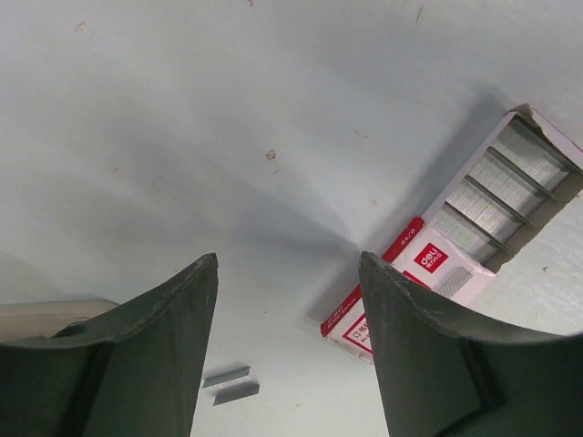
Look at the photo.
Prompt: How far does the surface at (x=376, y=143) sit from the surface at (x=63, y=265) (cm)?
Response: As the crow flies, the surface at (x=63, y=265) to the surface at (x=376, y=143) is 15.5 centimetres.

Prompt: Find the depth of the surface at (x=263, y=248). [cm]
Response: From the viewpoint of this photo, the surface at (x=263, y=248) is 15.8 centimetres away.

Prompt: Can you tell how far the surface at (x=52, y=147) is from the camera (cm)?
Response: Looking through the camera, the surface at (x=52, y=147) is about 15.1 centimetres away.

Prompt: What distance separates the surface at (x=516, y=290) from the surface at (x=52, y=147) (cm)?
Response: Measured point to point, the surface at (x=516, y=290) and the surface at (x=52, y=147) are 21.2 centimetres apart.

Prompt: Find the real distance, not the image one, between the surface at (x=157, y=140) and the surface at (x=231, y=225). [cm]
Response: In the real scene, the surface at (x=157, y=140) and the surface at (x=231, y=225) are separated by 4.7 centimetres, point to point.

